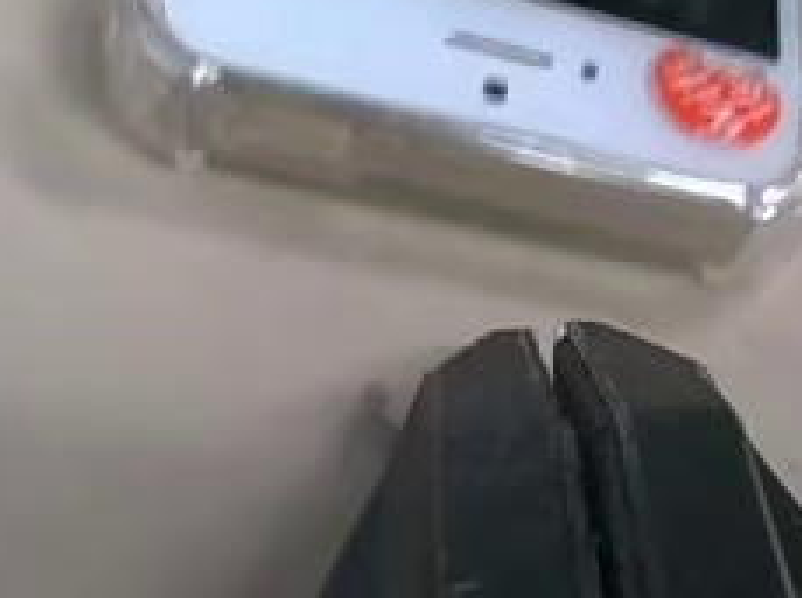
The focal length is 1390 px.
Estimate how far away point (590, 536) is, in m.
0.071
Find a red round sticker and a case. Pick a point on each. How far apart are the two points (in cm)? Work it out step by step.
Red round sticker: at (726, 106), depth ≈ 11.4 cm
Case: at (197, 110), depth ≈ 10.6 cm
Gap across the image ≈ 4.2 cm
Depth gap = 11.4 − 10.6 = 0.8 cm
Total distance = √(gap across the image² + depth gap²) = √(4.2² + 0.8²) = 4.3 cm
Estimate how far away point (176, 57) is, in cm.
10.5
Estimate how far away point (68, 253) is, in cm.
10.3
